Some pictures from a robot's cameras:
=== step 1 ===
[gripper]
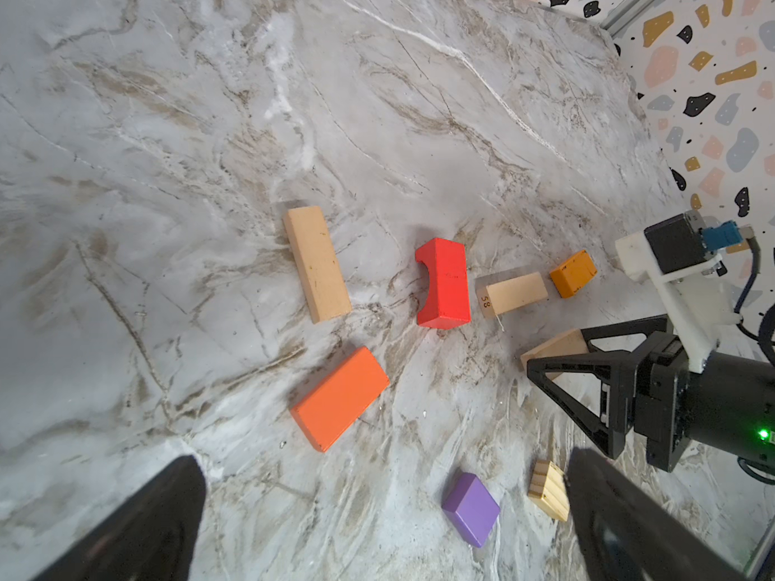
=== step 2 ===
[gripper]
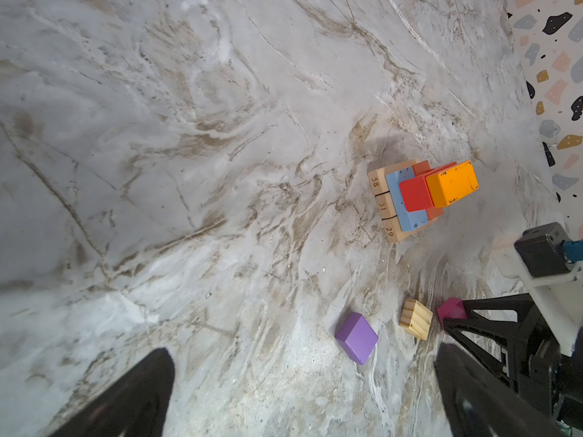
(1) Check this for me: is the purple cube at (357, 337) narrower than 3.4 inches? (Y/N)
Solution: Y
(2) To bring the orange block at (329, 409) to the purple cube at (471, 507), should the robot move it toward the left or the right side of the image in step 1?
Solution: right
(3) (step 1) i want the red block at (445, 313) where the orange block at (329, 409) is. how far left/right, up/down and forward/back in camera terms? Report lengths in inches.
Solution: left by 3.1 inches, down by 1.9 inches, back by 1.8 inches
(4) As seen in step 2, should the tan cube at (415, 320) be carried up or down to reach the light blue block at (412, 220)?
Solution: up
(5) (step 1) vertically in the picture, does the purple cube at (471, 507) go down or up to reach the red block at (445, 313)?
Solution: up
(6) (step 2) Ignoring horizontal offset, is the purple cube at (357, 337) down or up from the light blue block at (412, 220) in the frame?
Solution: down
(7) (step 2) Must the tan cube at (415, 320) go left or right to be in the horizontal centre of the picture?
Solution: left
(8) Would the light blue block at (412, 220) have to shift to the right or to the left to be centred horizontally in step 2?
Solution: left
